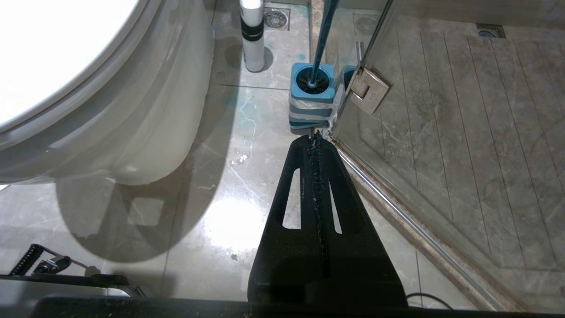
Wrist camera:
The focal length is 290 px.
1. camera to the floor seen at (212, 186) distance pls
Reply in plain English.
The estimated depth of the floor seen at (212, 186) from the camera is 28.9in.
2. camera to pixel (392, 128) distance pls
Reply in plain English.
The estimated depth of pixel (392, 128) from the camera is 21.4in.
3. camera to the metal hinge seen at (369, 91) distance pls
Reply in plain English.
The estimated depth of the metal hinge seen at (369, 91) from the camera is 20.0in.
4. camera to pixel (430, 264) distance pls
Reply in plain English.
The estimated depth of pixel (430, 264) from the camera is 27.3in.
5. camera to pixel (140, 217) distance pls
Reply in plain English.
The estimated depth of pixel (140, 217) from the camera is 27.1in.
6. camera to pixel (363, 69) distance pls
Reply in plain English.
The estimated depth of pixel (363, 69) from the camera is 18.9in.
